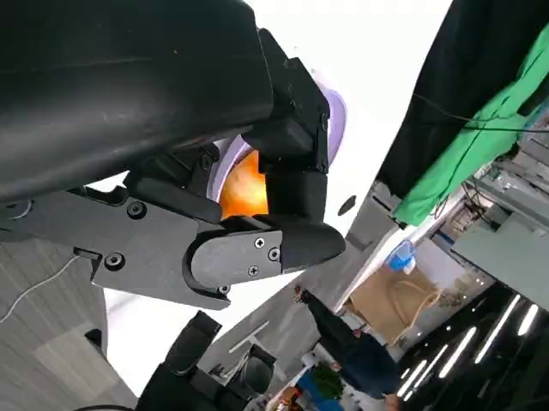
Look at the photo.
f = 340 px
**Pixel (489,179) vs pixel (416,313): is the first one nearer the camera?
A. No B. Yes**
A. No

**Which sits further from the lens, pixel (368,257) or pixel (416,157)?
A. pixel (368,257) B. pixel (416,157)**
A. pixel (368,257)

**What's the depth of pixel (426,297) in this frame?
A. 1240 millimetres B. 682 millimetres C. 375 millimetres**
A. 1240 millimetres

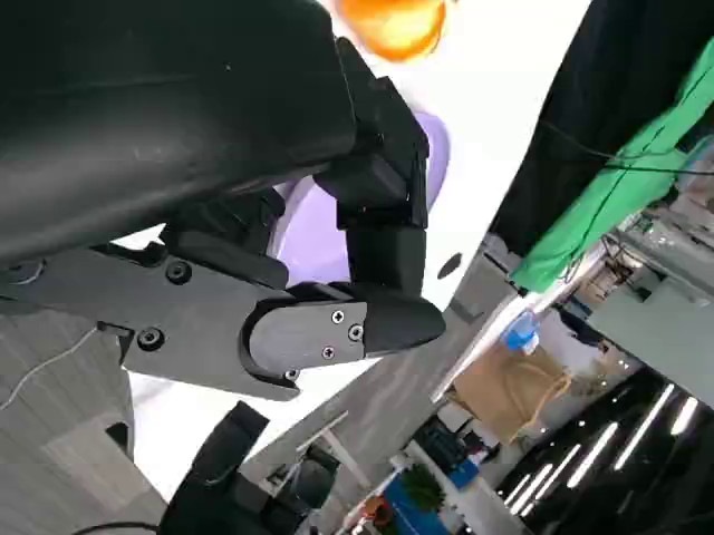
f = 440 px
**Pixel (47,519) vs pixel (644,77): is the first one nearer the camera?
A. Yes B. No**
B. No

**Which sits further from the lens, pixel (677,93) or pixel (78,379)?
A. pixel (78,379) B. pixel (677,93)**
A. pixel (78,379)

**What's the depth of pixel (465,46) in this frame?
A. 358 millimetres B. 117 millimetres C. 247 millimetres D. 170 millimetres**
A. 358 millimetres

